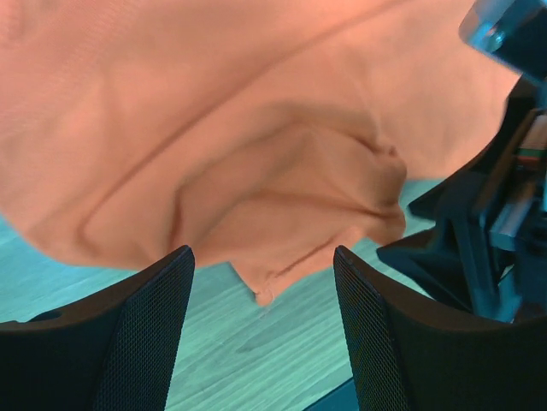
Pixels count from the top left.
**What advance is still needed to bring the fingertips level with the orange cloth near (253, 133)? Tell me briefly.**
2.9 inches or so.

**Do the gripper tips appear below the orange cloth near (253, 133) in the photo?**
Yes.

